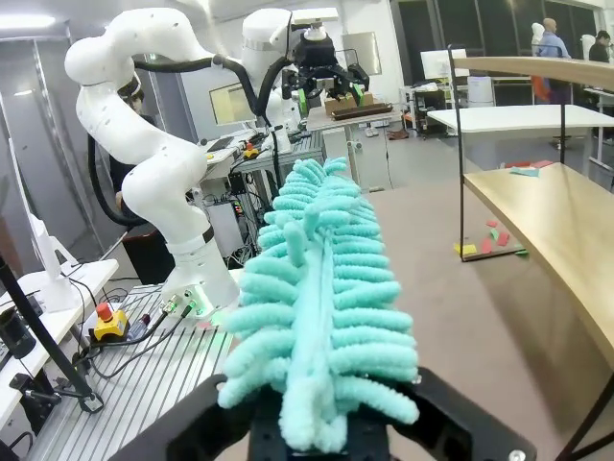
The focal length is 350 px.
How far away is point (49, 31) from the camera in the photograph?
2330 mm

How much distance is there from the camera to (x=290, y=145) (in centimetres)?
222.4

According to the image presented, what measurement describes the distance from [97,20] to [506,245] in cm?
433.7

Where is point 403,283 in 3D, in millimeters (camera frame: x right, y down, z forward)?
(161, 73, 559)

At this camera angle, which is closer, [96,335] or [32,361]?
[32,361]

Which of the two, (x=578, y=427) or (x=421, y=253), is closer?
(x=578, y=427)

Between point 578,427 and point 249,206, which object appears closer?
point 578,427

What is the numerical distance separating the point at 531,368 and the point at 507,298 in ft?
0.461

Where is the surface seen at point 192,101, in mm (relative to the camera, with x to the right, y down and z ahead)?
(-1984, -2396, 5441)

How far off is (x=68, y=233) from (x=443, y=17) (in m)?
7.303

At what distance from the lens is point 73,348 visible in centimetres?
77.5

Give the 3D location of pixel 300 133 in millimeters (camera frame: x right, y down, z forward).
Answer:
(-49, -837, 2652)

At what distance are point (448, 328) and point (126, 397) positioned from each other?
643 mm

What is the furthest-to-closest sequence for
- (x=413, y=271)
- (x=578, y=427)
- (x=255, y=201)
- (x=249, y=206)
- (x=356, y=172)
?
(x=356, y=172) > (x=255, y=201) > (x=249, y=206) > (x=413, y=271) > (x=578, y=427)

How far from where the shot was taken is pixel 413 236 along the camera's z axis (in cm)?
68.4

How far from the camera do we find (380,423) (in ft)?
0.270

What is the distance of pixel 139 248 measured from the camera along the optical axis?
84.91 inches

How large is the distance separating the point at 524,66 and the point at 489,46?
7.658 metres

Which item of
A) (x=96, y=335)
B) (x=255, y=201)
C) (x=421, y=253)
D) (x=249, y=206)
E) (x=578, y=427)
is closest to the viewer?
(x=578, y=427)

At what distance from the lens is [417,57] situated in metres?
5.953

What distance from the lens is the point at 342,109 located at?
2.199 m

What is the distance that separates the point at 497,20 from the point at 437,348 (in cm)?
783.1

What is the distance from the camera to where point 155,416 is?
566 mm
